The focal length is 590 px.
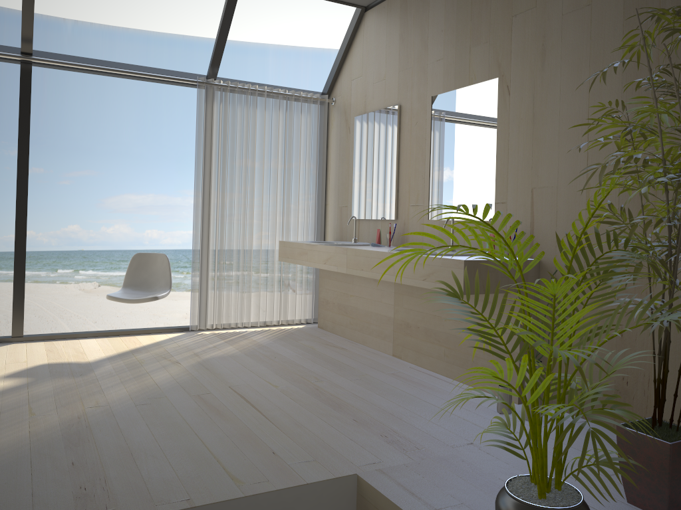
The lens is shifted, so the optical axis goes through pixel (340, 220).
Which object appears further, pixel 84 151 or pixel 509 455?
pixel 84 151

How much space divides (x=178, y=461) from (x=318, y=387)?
46.9 inches

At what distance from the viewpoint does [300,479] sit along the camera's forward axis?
2.15 metres

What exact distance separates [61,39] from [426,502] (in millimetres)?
14486

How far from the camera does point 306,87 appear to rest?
50.6 feet

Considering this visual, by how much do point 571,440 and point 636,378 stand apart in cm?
155

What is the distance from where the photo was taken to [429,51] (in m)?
4.14

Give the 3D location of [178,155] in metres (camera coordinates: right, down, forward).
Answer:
(-4.04, -1.60, 14.70)

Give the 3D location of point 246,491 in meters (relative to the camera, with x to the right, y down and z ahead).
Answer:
(-0.33, 0.94, 2.04)

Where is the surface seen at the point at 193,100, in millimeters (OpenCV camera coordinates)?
(-3687, -3000, 14803)

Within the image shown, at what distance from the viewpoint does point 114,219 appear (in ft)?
46.6

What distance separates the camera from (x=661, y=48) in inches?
104

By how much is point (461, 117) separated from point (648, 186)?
6.52 feet

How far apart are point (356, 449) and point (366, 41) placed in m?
3.48

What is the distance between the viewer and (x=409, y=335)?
4.02 m

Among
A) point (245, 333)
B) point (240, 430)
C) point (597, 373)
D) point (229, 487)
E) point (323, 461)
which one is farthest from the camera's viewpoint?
point (245, 333)

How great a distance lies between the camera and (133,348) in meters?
4.20

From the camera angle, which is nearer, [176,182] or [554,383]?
[554,383]

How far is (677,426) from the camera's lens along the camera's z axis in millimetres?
1985

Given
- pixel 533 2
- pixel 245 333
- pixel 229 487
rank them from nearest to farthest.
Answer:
pixel 229 487 → pixel 533 2 → pixel 245 333

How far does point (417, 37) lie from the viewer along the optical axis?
4.27 meters

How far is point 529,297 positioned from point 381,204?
5.48 feet

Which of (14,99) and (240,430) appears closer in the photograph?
(240,430)
